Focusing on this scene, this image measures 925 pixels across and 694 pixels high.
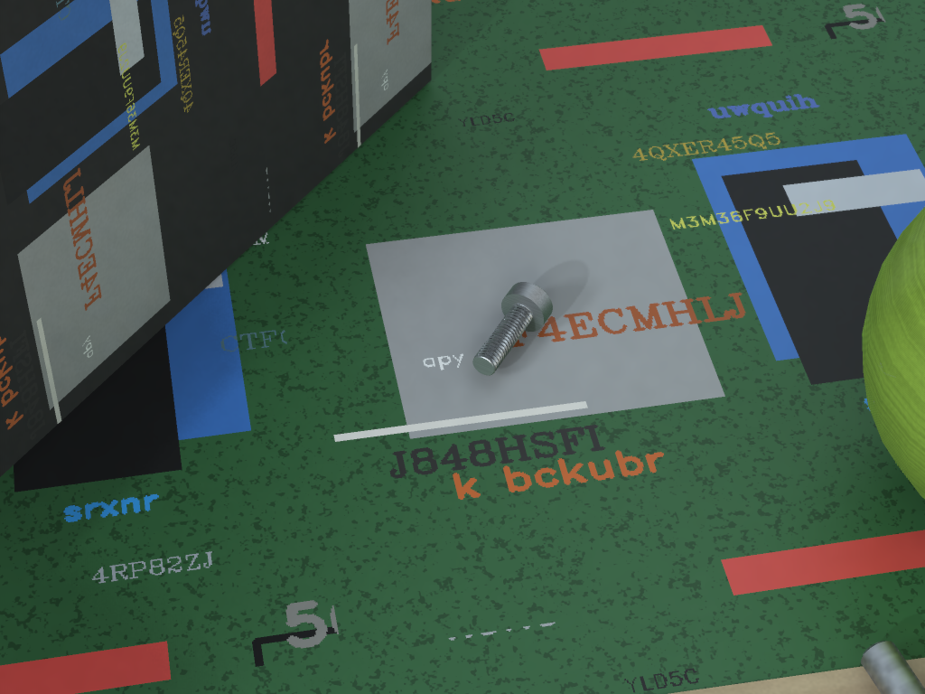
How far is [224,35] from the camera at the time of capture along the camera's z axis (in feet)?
1.206

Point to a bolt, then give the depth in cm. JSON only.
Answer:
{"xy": [518, 319], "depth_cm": 38.5}

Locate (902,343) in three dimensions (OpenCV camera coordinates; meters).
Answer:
(0.074, -0.001, 0.328)

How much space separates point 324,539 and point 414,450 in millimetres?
27

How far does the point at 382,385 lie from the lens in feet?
1.252

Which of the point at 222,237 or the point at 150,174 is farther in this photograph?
the point at 222,237

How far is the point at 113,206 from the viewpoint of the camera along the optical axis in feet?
1.178

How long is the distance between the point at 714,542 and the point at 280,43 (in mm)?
129

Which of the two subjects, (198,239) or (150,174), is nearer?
(150,174)

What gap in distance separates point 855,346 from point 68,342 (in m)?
0.154

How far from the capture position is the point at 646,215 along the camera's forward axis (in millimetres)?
417

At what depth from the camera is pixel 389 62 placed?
16.82 inches

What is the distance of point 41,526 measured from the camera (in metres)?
0.356

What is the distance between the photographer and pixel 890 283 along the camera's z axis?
0.336m

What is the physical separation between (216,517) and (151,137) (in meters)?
0.071

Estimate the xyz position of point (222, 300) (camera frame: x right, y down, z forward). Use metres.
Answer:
(-0.049, -0.009, 0.398)

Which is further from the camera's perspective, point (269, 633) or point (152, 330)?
point (152, 330)

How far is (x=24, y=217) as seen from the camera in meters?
0.337
